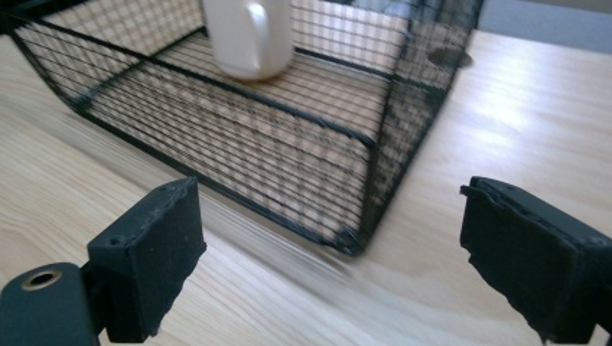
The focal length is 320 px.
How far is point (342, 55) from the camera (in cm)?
36.3
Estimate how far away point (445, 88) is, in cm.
28.1
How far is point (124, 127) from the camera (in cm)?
29.3
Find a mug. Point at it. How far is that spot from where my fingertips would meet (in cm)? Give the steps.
Where the fingertips would meet: at (330, 191), depth ≈ 11.2 cm
Mug: at (248, 35), depth ≈ 27.6 cm
Forward = object depth − fingertip depth = 27.6 − 11.2 = 16.4 cm
Right of the fingertips ≈ -5.9 cm
Down from the fingertips ≈ -12.8 cm
Distance = √(forward² + right² + down²) = √(16.4² + (-5.9)² + (-12.8)²) = 21.6 cm
